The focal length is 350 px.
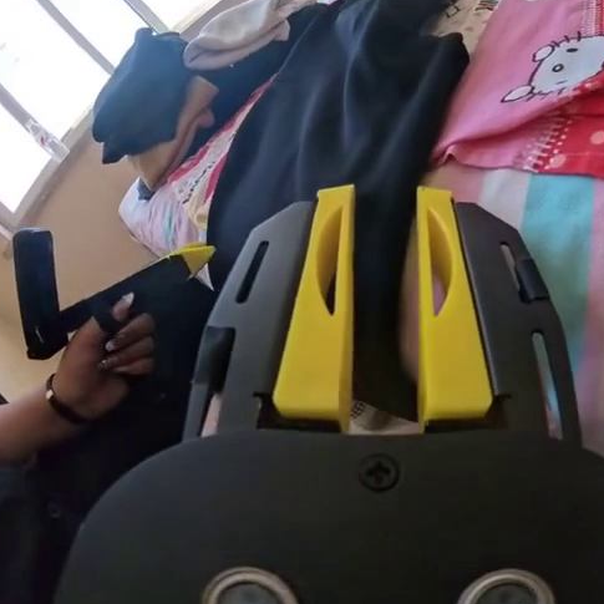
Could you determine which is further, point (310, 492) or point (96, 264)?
point (96, 264)

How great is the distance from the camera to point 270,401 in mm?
72

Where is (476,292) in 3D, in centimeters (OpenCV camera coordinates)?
(4.1, -0.1, 7.7)

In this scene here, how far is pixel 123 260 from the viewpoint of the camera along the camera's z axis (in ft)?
4.604

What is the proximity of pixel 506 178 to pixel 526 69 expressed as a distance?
0.273 ft

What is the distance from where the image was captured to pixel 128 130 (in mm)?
549

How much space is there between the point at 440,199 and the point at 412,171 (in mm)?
54

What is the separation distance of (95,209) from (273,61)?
3.559ft

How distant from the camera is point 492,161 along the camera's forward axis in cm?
12.4

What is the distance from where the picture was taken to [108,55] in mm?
1220

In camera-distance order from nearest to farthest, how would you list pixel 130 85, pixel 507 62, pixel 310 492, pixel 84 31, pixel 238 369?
pixel 310 492, pixel 238 369, pixel 507 62, pixel 130 85, pixel 84 31

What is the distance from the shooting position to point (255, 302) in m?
0.085

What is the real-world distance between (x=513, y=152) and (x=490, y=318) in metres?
0.091

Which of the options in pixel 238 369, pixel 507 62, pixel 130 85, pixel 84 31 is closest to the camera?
pixel 238 369

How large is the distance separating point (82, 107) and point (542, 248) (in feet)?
5.729

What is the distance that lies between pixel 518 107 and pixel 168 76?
2.012ft

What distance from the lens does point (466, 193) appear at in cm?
13.1

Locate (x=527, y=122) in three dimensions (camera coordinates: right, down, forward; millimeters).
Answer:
(98, -74, 116)

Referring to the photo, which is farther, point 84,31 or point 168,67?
point 84,31

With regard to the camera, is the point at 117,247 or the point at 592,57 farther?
the point at 117,247

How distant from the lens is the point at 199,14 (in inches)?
49.53

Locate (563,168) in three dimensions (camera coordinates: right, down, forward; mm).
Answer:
(96, -44, 98)

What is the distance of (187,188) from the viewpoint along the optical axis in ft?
1.446
